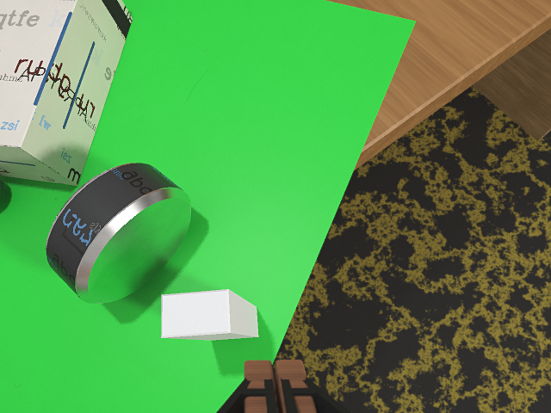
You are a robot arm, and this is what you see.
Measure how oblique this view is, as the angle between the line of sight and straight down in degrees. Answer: Approximately 19 degrees
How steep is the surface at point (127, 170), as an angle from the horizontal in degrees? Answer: Approximately 44 degrees
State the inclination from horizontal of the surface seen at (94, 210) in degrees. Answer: Approximately 4 degrees
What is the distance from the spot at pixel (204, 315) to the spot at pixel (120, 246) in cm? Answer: Approximately 6.9 centimeters
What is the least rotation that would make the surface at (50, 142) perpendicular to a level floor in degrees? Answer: Approximately 0 degrees
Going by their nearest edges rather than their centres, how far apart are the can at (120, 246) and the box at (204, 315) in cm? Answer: Approximately 4.3 centimeters
